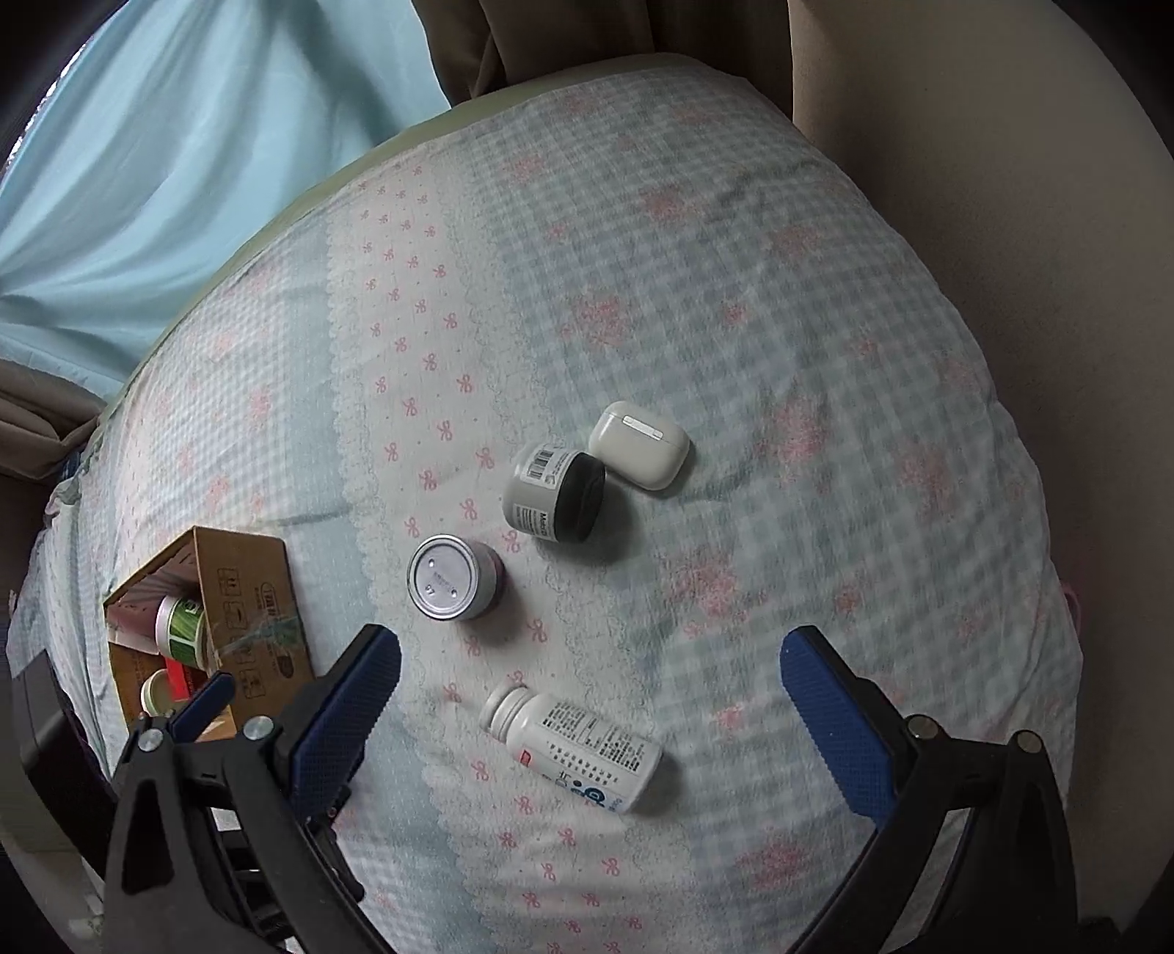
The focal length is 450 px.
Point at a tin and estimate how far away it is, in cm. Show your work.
Location: (450, 577)
Opposite edges: (456, 536), (456, 621)
Apparent size = 621 - 536 = 85 px
Actual size: about 5.1 cm
Depth = focal length * actual size / apparent size = 450 * 5.1 / 85 = 27.0 cm
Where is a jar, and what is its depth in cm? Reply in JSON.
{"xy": [553, 496], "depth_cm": 23.8}
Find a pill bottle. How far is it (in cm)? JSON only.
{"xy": [571, 745], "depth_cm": 22.2}
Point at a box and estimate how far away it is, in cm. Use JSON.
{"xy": [249, 588], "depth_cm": 27.4}
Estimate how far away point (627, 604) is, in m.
0.27
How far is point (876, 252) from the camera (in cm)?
26.6
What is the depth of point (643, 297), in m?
0.29
